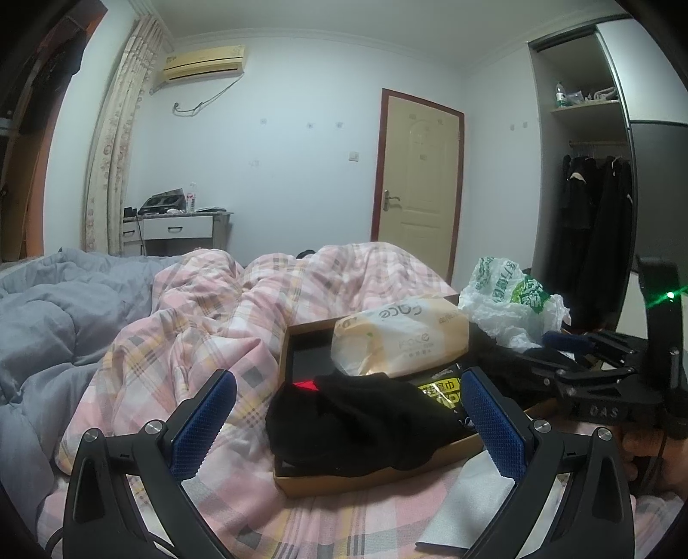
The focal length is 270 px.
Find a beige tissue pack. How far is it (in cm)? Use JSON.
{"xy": [400, 336], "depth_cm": 28.9}
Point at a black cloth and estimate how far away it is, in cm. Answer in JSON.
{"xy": [366, 424], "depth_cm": 15.1}
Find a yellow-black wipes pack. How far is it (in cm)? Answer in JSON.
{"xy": [441, 389], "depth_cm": 19.9}
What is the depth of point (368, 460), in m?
0.141
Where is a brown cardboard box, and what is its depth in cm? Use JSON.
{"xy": [366, 480], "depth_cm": 14.8}
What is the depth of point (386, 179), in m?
2.203
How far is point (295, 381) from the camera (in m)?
0.294
